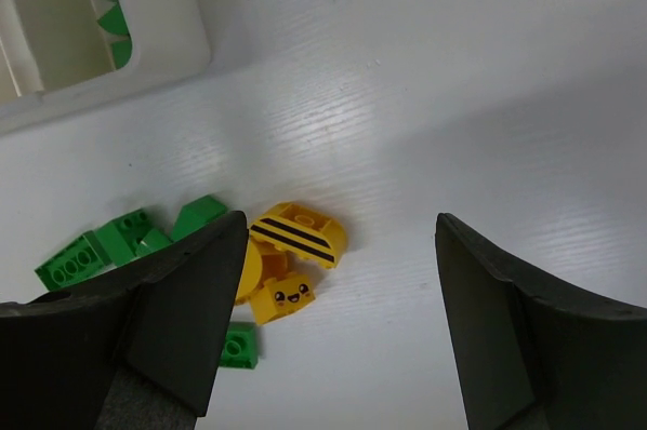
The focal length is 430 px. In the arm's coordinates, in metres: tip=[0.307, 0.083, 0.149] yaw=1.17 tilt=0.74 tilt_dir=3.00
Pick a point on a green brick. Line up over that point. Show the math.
Green brick: pixel (119, 236)
Where the gripper would land: (395, 164)
Offset right in the image ≈ -0.189 m
Offset up in the image ≈ -0.053 m
Image right, in the arm's axes = (cos(yaw), sin(yaw)) = (cos(1.17), sin(1.17)) = (0.390, 0.921)
Image up, in the arm's axes = (-sin(yaw), cos(yaw)) = (-0.921, 0.390)
Move = offset right * image right + offset up * image up = -0.189 * (0.390, 0.921) + (-0.053) * (-0.921, 0.390) = (-0.025, -0.195) m
New position = tip + move = (0.307, 0.083) + (-0.025, -0.195) = (0.282, -0.112) m
Length of the move = sqrt((-0.025)^2 + (-0.195)^2) = 0.197 m
Already lined up (within 0.02 m)? 0.197 >= 0.02, so no
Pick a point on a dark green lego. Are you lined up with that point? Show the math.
Dark green lego: pixel (239, 354)
Where the gripper would land: (395, 164)
Offset right in the image ≈ -0.114 m
Offset up in the image ≈ -0.149 m
Image right, in the arm's axes = (cos(yaw), sin(yaw)) = (cos(1.17), sin(1.17)) = (0.390, 0.921)
Image up, in the arm's axes = (-sin(yaw), cos(yaw)) = (-0.921, 0.390)
Move = offset right * image right + offset up * image up = -0.114 * (0.390, 0.921) + (-0.149) * (-0.921, 0.390) = (0.093, -0.163) m
New position = tip + move = (0.307, 0.083) + (0.093, -0.163) = (0.400, -0.080) m
Length of the move = sqrt(0.093^2 + (-0.163)^2) = 0.188 m
Lined up (within 0.02 m)? 0.188 >= 0.02, so no
